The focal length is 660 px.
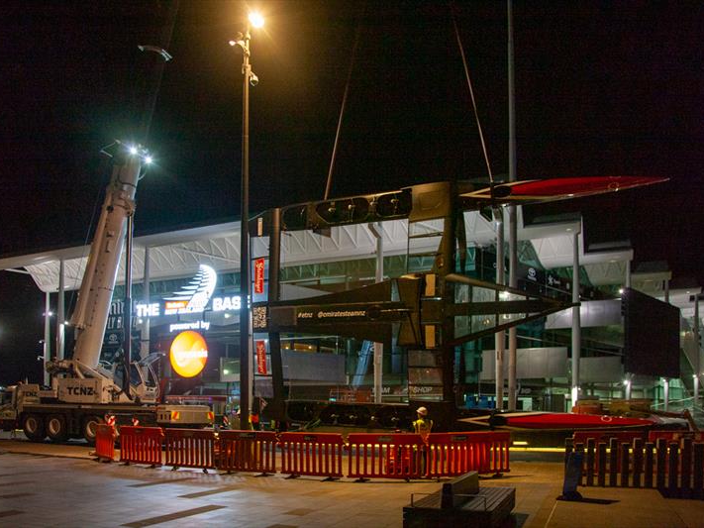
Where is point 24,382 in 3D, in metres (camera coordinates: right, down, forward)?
(-13.86, 5.02, 27.76)

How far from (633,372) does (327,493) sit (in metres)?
32.7

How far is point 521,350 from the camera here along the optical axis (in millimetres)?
41459

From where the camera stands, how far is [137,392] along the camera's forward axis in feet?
84.1

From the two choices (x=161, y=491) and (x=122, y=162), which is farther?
(x=122, y=162)

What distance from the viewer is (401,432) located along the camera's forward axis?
16.0 metres

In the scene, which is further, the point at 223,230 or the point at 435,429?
the point at 223,230

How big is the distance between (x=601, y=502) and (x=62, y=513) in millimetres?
8656

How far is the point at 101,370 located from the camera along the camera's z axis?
2550 cm

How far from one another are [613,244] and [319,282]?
1951 centimetres

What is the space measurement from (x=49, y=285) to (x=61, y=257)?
40.9ft

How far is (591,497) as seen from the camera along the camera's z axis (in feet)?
36.4

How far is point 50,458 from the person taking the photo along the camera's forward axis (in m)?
19.8

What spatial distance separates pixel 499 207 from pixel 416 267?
73.9 feet

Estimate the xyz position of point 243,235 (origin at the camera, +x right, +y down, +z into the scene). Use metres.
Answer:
(-2.60, -0.69, 15.80)

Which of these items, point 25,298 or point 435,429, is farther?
point 25,298

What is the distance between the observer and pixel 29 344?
242 ft

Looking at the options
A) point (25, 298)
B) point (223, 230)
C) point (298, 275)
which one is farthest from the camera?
point (25, 298)

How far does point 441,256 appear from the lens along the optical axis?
50.3 feet

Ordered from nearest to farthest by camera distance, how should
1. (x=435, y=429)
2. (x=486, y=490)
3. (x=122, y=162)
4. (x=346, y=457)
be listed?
(x=486, y=490) → (x=435, y=429) → (x=346, y=457) → (x=122, y=162)

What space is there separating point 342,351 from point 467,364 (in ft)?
32.1

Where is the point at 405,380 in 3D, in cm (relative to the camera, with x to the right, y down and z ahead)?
(343, 752, 4285)

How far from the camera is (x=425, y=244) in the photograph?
21.5m
